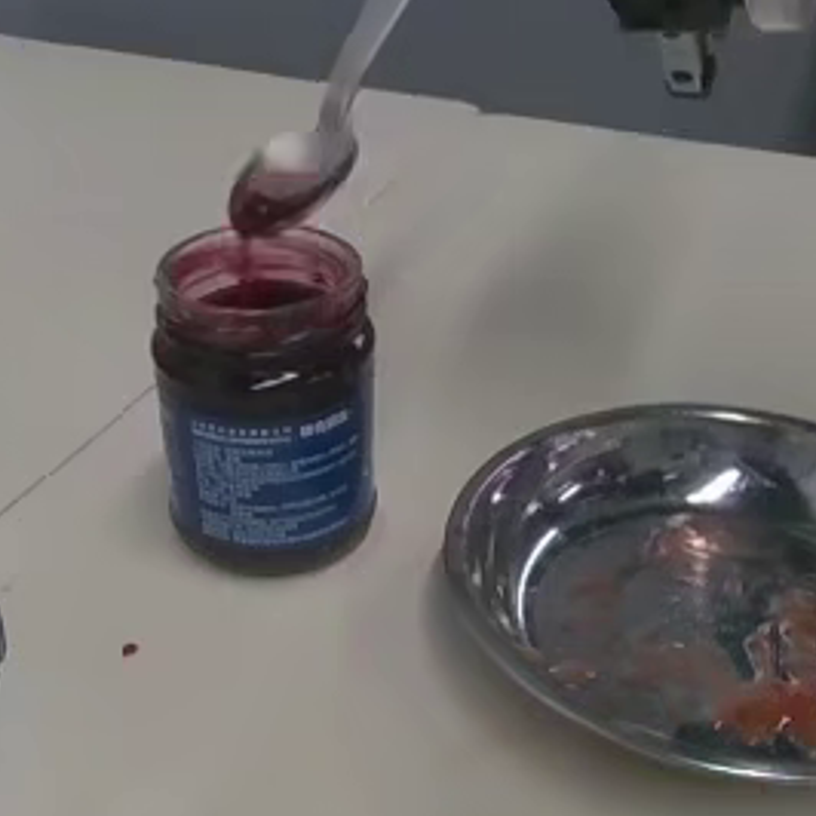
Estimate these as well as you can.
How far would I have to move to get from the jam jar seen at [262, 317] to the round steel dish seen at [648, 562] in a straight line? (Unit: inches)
4.7 inches

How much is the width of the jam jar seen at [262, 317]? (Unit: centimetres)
5.2 centimetres

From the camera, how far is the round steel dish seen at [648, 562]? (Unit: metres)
0.318 metres

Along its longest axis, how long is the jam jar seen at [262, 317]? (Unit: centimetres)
8.6 centimetres

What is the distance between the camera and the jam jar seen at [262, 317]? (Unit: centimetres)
28.4 centimetres

